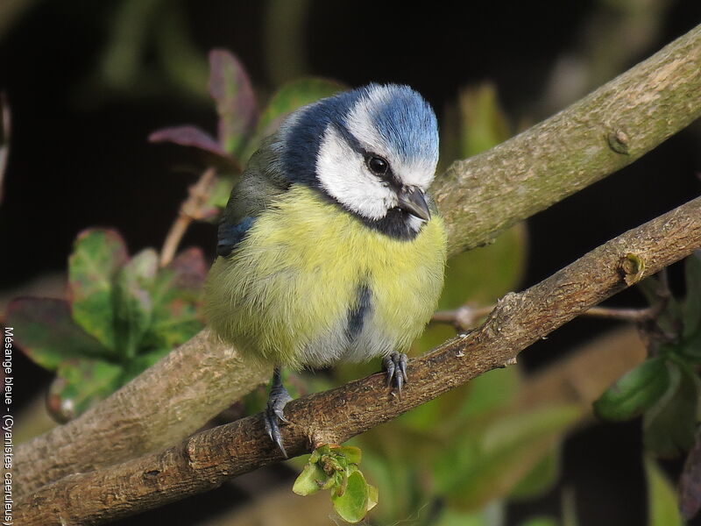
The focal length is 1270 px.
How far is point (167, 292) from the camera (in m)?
0.302
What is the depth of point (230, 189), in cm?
31.4
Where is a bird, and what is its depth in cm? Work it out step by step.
Position in the image: (331, 241)
Edge pixels: (265, 428), (392, 86)
Span in the image = sqrt((392 - 265)^2 + (428 - 86)^2) = 365 px
Real span: about 8.3 cm
Depth = focal length * real span / span in the image = 1270 * 8.3 / 365 = 28.9 cm
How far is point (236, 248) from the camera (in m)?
0.294
